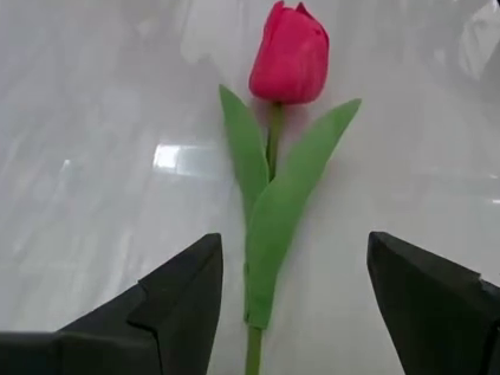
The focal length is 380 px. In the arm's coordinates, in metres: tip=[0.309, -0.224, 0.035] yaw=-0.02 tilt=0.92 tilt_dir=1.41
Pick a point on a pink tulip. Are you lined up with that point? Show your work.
Pink tulip: pixel (289, 52)
Where the gripper would land, going straight down: (268, 290)
Gap right in the image ≈ 0.003 m
Gap up in the image ≈ 0.088 m
Image right, in the arm's axes = (cos(yaw), sin(yaw)) = (cos(-0.02), sin(-0.02)) = (1.000, -0.020)
Image up, in the arm's axes = (-sin(yaw), cos(yaw)) = (0.020, 1.000)
Move = gap right * image right + gap up * image up = 0.003 * (1.000, -0.020) + 0.088 * (0.020, 1.000) = (0.005, 0.088) m
Target = tip + move = (0.309, -0.224) + (0.005, 0.088) = (0.314, -0.136) m
Length of the move = sqrt(0.005^2 + 0.088^2) = 0.088 m
Lined up (within 0.02 m)? 0.088 >= 0.02, so no
